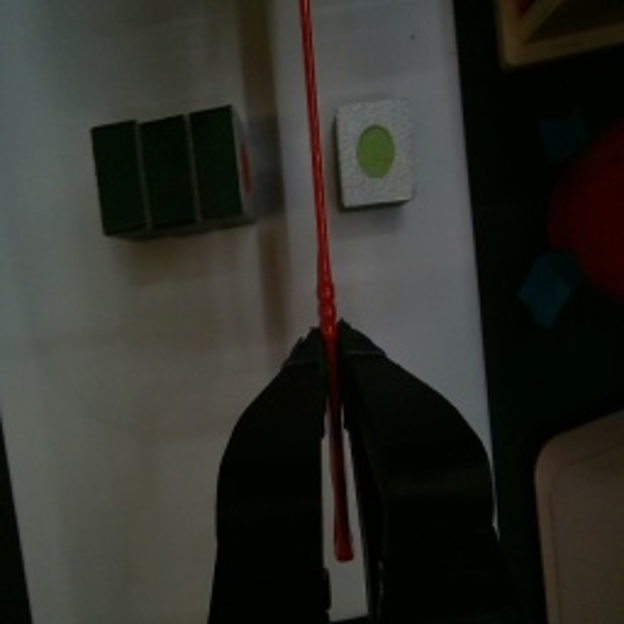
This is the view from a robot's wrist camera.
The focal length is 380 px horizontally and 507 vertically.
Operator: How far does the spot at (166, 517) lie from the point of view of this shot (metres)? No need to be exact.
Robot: Estimated at 0.22 m.
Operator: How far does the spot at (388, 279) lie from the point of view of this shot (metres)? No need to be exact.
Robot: Estimated at 0.22 m.
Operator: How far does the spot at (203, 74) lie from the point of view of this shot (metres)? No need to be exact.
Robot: Estimated at 0.21 m.
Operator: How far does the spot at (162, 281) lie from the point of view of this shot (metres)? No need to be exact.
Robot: Estimated at 0.22 m.
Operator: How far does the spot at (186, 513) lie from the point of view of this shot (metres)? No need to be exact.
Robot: Estimated at 0.22 m.
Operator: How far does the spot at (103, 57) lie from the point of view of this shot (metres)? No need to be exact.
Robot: Estimated at 0.21 m.
